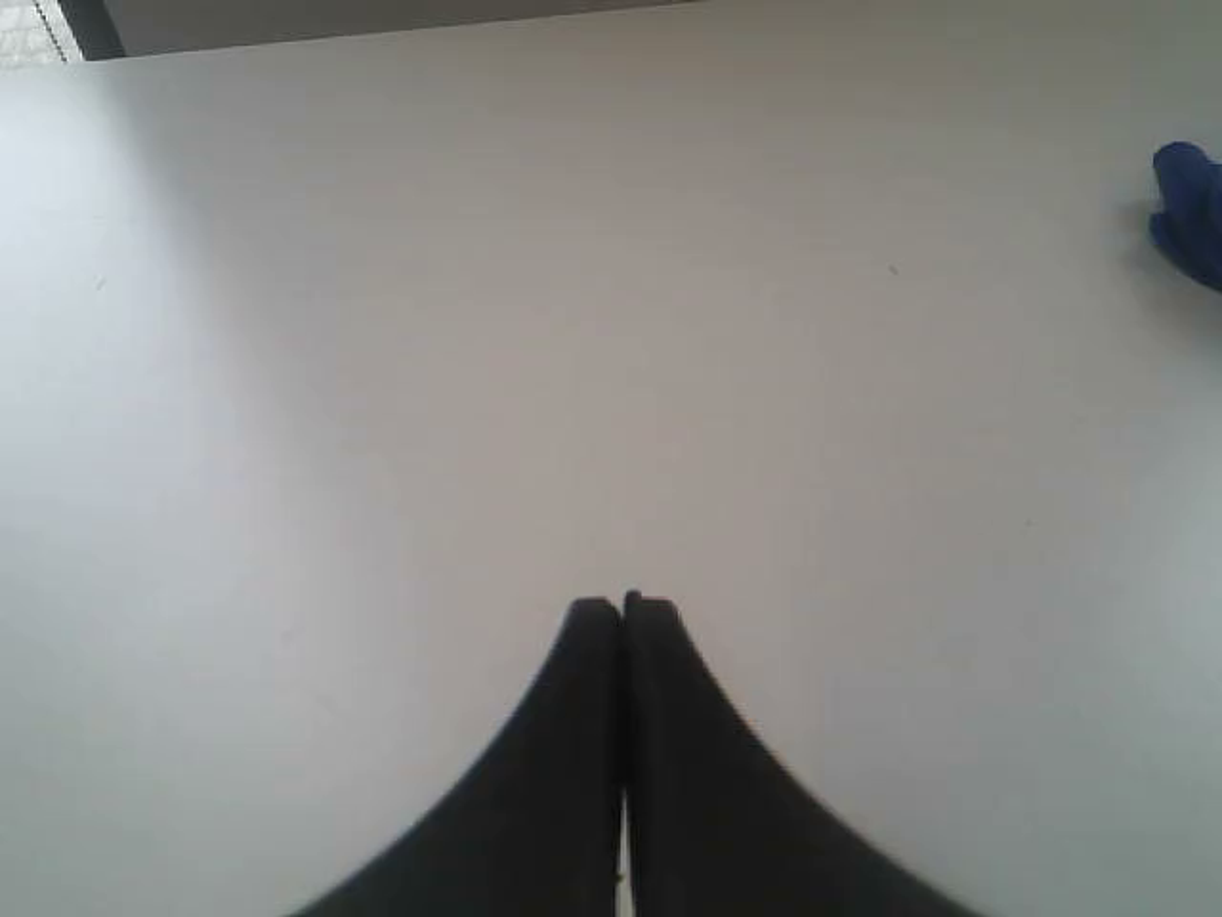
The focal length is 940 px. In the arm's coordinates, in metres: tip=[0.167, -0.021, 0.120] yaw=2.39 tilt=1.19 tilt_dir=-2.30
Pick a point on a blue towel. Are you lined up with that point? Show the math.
Blue towel: at (1194, 213)
Where the gripper would land if lowered vertically: below the picture
Error right in the picture ~ 0.228 m
Error up in the picture ~ 0.271 m
Picture right, in the arm's axes = (cos(yaw), sin(yaw)) = (cos(2.39), sin(2.39)) = (-0.731, 0.683)
Picture up, in the arm's axes = (-sin(yaw), cos(yaw)) = (-0.683, -0.731)
Move = error right * picture right + error up * picture up = 0.228 * (-0.731, 0.683) + 0.271 * (-0.683, -0.731) = (-0.352, -0.042) m
Target = tip + move = (0.167, -0.021) + (-0.352, -0.042) = (-0.185, -0.063) m
Distance to move = sqrt((-0.352)**2 + (-0.042)**2) = 0.354 m
Lined up (within 0.02 m)? 0.354 >= 0.02, so no
